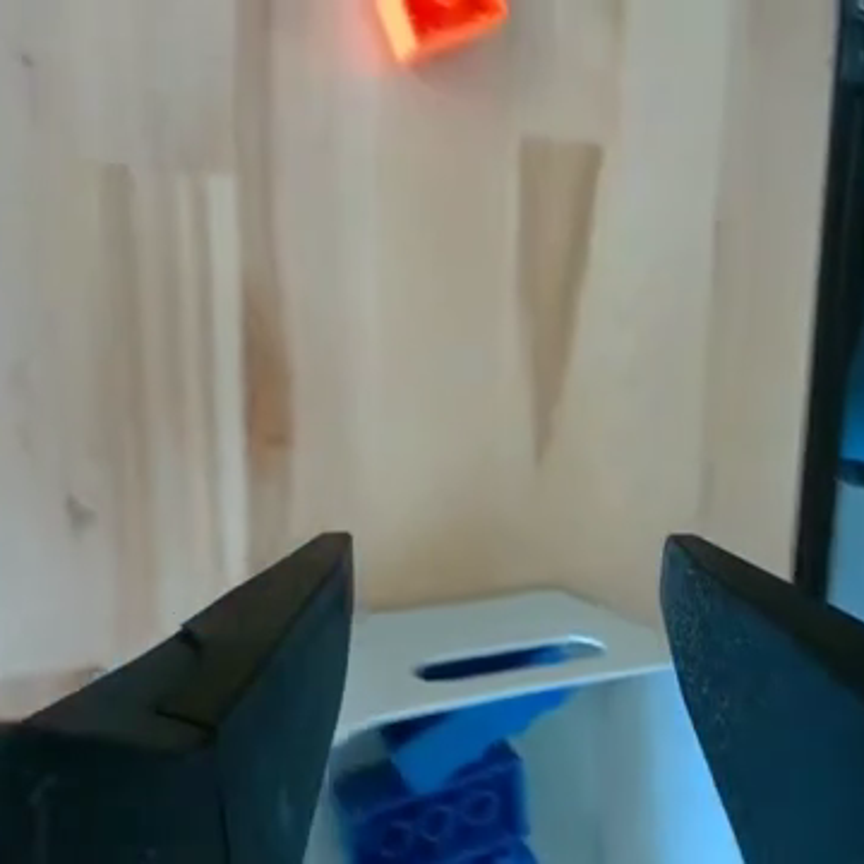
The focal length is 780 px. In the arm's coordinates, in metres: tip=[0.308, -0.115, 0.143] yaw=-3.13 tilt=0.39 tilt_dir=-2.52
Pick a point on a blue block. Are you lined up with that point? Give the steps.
Blue block: pixel (404, 829)
Going straight down, the gripper lands at: (324, 436)
Error right in the image ≈ 0.019 m
Error up in the image ≈ -0.133 m
Image right, in the arm's axes = (cos(yaw), sin(yaw)) = (cos(-3.13), sin(-3.13)) = (-1.000, -0.012)
Image up, in the arm's axes = (-sin(yaw), cos(yaw)) = (0.012, -1.000)
Move = error right × image right + error up × image up = 0.019 × (-1.000, -0.012) + (-0.133) × (0.012, -1.000) = (-0.021, 0.133) m
New position = tip + move = (0.308, -0.115) + (-0.021, 0.133) = (0.287, 0.018) m
Length of the move = √((-0.021)² + 0.133²) = 0.135 m
Lined up (within 0.02 m)? 0.135 ≥ 0.02, so no
